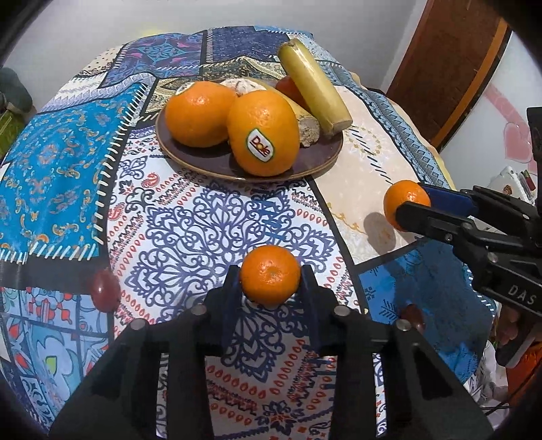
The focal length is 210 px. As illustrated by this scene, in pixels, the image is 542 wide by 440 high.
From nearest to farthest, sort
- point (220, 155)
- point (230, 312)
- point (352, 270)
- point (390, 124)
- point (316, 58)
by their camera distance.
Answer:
point (230, 312)
point (352, 270)
point (220, 155)
point (390, 124)
point (316, 58)

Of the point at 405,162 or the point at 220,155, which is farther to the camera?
the point at 405,162

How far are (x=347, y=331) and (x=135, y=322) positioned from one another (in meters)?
0.081

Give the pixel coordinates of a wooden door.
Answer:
(451, 68)

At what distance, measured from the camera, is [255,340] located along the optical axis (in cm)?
10.5

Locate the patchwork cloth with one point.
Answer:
(68, 176)

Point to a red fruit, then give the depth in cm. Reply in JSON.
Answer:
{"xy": [290, 90], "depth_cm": 19.1}

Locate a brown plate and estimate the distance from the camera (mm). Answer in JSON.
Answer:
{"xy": [217, 162], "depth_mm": 163}

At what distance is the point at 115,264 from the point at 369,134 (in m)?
0.305

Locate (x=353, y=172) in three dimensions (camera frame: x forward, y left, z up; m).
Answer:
(0.193, -0.081, 0.046)

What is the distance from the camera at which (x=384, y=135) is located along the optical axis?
0.247 meters

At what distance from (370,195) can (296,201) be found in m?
0.078

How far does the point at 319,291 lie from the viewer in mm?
92

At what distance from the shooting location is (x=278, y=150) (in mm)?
119

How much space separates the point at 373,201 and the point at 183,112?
178 mm

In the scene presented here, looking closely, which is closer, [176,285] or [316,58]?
[176,285]

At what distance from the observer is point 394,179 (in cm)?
20.5

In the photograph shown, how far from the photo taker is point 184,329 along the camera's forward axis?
6.3 cm

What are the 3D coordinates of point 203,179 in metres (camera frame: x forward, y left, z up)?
(0.159, 0.055, 0.031)

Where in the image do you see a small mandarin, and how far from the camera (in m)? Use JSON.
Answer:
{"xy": [270, 276], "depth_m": 0.102}

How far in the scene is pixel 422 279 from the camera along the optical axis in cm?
14.4

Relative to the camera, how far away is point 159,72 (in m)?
0.257
